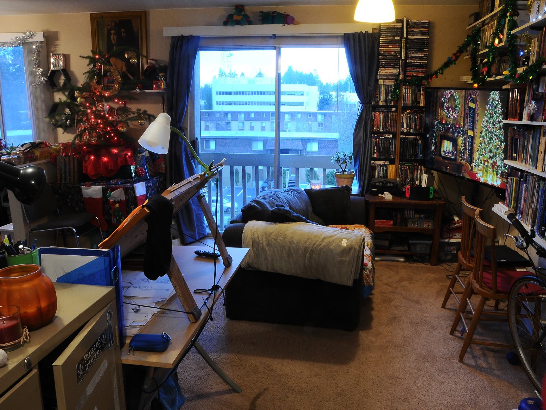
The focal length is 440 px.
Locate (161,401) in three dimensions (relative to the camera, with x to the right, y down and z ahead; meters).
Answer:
(-0.52, 0.92, 2.04)

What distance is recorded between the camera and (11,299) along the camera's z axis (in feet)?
3.71

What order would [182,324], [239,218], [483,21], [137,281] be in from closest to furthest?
1. [182,324]
2. [137,281]
3. [239,218]
4. [483,21]

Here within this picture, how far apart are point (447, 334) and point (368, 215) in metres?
1.52

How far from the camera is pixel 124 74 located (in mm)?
4683

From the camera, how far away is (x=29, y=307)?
112cm

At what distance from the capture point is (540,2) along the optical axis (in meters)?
2.64

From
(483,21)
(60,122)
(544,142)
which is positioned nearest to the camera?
(544,142)

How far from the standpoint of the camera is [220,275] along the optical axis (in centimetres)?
208

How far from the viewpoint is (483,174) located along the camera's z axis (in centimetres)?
361

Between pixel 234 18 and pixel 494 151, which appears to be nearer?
pixel 494 151

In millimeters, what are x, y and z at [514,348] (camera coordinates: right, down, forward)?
(1434, 854, 2587)

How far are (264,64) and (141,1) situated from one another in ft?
4.39

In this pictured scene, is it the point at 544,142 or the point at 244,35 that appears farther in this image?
the point at 244,35

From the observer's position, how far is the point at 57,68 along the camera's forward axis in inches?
193

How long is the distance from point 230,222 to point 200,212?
6.14 ft

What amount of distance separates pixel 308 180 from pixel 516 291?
277 centimetres

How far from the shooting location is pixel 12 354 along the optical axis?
1033mm

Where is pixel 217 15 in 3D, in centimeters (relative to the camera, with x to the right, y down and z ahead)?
(-57, -197, 455)

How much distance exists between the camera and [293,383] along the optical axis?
7.88 feet

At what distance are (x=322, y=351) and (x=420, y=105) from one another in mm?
2736

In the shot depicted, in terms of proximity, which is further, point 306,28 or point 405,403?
point 306,28

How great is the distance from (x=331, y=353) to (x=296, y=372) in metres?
0.29
